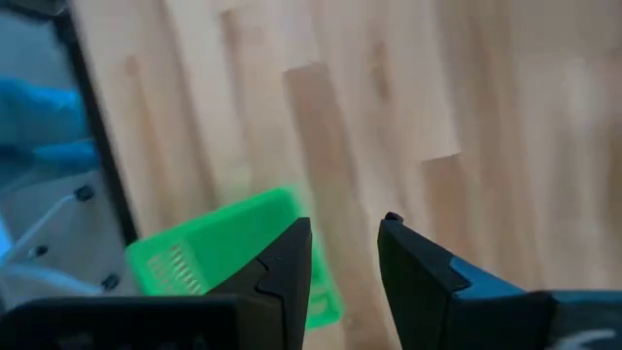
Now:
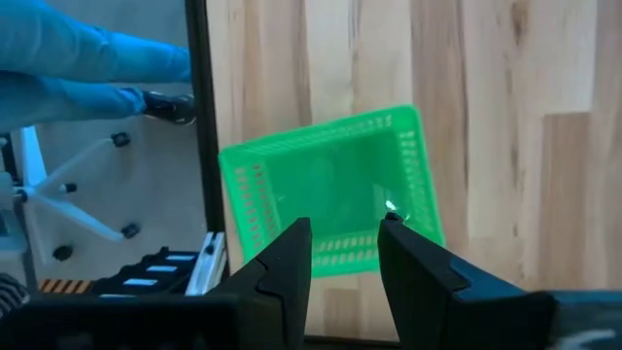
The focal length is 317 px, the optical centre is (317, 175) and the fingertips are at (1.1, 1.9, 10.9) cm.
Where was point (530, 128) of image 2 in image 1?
[410, 175]
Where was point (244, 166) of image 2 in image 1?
[159, 253]
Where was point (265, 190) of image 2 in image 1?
[186, 266]
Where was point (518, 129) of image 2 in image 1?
[400, 178]
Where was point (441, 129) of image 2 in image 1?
[334, 190]
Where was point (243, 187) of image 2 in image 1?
[158, 273]
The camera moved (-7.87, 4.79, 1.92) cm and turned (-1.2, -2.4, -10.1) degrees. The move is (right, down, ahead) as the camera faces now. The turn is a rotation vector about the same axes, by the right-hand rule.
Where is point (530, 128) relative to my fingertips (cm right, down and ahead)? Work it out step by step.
Match in image 1: (410, 175)
Lens distortion: small
Corrected for the turn = (410, 175) rotated by (1.2, 2.4, 10.1) degrees = (424, 186)
Parallax in x = 424 - 530 = -106 px
Pixels from centre = 424 - 317 = 107 px
Depth = (focal length * move right - pixels from centre * move ahead) / parallax = (317 * (-7.87) - 107 * 1.92) / (-106) = (-2494.79 - 205.44) / (-106) = -2700.23 / (-106) = 25.5 cm
Right of the camera ~ 17.3 cm
Down from the camera ~ -3.8 cm
From the fingertips = (right, down, depth) - fingertips = (17.3, -3.8, 25.5) - (1.1, 1.9, 10.9) = (16.2, -5.7, 14.6) cm
Would closing now pinch that exact spot? no
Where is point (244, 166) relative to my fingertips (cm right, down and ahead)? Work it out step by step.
Match in image 1: (159, 253)
Lens distortion: small
Corrected for the turn = (159, 253) rotated by (1.2, 2.4, 10.1) degrees = (165, 218)
Parallax in x = 165 - 244 = -79 px
Pixels from centre = 165 - 317 = -152 px
Depth = (focal length * move right - pixels from centre * move ahead) / parallax = (317 * (-7.87) - (-152) * 1.92) / (-79) = (-2494.79 - (-291.84)) / (-79) = -2202.95 / (-79) = 27.9 cm
Right of the camera = (x - centre x) * depth / focal length = (244 - 317) * 27.9 / 317 = -6.4 cm
Down from the camera = (y - centre y) * depth / focal length = (166 - 175) * 27.9 / 317 = -0.8 cm
From the fingertips = (right, down, depth) - fingertips = (-6.4, -0.8, 27.9) - (1.1, 1.9, 10.9) = (-7.5, -2.7, 17.0) cm
Would closing now pinch that exact spot? no
